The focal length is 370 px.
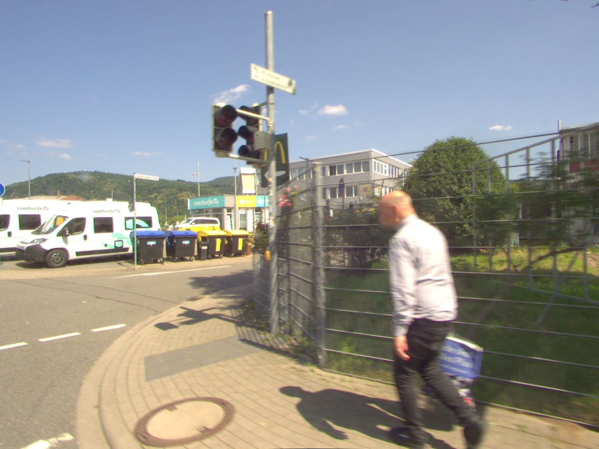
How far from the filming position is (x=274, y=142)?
521 cm

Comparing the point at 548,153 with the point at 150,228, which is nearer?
the point at 548,153

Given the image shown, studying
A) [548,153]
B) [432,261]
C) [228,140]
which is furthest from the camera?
[228,140]

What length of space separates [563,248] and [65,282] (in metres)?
12.4

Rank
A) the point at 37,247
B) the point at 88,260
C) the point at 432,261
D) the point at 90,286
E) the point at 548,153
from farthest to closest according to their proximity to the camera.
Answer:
the point at 88,260 → the point at 37,247 → the point at 90,286 → the point at 548,153 → the point at 432,261

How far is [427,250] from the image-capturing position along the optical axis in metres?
2.16

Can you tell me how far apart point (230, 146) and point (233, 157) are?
17 cm

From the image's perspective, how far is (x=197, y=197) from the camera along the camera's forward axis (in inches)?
1838

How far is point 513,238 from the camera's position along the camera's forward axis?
3.03 m

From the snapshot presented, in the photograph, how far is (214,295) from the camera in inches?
361

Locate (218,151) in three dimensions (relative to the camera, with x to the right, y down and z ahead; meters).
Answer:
(-0.99, -0.86, 4.57)

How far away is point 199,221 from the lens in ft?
131

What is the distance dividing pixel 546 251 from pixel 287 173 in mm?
6169

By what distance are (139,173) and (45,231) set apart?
459cm

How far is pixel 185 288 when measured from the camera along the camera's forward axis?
9.95m

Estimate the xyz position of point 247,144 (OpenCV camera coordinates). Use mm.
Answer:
(-756, -1124, 5400)

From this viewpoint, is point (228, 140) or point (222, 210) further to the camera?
point (222, 210)

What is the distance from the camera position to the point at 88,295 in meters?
8.78

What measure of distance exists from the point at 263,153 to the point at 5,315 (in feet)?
18.2

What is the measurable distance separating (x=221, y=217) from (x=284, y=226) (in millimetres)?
45644

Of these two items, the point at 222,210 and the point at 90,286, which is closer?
the point at 90,286

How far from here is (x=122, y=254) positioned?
17522 mm

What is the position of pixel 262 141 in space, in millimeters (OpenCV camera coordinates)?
(-503, -1076, 5015)
